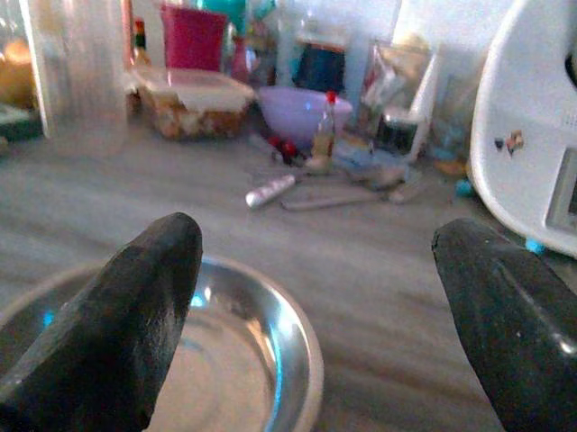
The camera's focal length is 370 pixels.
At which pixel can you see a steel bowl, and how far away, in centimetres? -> (x=230, y=360), 18.1 centimeters
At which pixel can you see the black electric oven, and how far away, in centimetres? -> I can't find the black electric oven in this picture.
